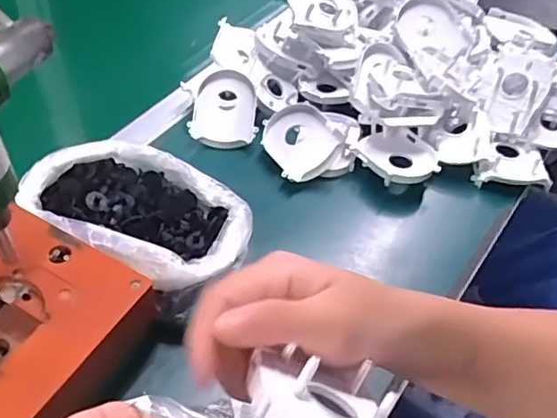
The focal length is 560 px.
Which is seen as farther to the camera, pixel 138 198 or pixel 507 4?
pixel 507 4

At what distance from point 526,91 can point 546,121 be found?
4.8cm

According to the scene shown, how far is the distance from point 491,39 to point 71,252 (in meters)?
0.555

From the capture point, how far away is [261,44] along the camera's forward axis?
0.636 meters

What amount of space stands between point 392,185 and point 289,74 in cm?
17.8

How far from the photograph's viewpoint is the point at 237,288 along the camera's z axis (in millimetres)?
248

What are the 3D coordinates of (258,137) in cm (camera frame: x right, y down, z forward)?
(-2.2, -7.3, 59.2)

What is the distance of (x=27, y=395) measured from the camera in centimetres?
33.2

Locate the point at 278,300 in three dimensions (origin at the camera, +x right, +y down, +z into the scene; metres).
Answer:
(0.000, 0.041, 0.250)

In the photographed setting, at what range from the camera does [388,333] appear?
0.271 meters

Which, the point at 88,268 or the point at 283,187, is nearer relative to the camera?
the point at 88,268

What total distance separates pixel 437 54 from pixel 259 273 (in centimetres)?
44.4

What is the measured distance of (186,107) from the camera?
62.6 centimetres

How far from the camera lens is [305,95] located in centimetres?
63.8

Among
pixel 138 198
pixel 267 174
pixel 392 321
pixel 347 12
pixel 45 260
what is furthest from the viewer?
pixel 347 12

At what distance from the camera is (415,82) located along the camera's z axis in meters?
0.612

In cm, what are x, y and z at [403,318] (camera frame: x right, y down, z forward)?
(6.0, 5.4, 28.0)

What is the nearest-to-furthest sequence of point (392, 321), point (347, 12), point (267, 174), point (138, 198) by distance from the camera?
1. point (392, 321)
2. point (138, 198)
3. point (267, 174)
4. point (347, 12)

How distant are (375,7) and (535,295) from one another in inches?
18.16

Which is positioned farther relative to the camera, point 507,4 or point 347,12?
point 507,4

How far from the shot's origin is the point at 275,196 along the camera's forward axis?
1.848 ft

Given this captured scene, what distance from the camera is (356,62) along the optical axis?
63.9 centimetres

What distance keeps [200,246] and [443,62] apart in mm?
331
